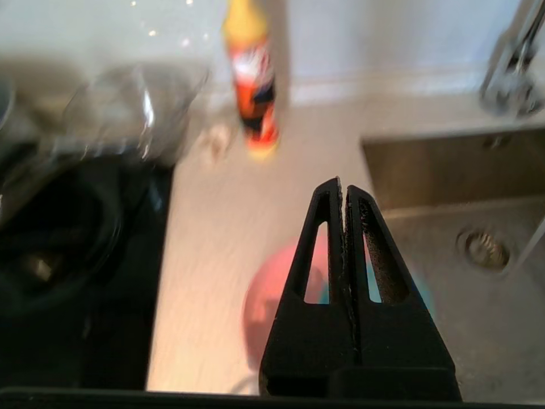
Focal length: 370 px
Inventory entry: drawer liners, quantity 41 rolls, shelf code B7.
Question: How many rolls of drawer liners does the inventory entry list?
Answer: 41 rolls

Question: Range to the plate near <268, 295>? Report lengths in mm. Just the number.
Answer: 424

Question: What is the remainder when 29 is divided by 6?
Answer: 5

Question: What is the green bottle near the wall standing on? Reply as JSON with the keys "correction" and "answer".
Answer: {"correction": "The bottle is not green; it is yellow, orange and black.", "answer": "the countertop"}

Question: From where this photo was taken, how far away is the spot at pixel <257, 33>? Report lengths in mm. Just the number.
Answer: 410

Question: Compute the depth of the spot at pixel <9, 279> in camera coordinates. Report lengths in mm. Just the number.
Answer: 473

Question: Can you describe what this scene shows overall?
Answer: This is a blurry view of a kitchen counter between a dark stovetop on the left and a metal sink on the right. A bottle stands near the back wall, a clear glass-like item sits at the left, and pink and blue round items lie partly hidden behind a black gripper in the foreground.

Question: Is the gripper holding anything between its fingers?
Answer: No, its fingers are closed and empty.

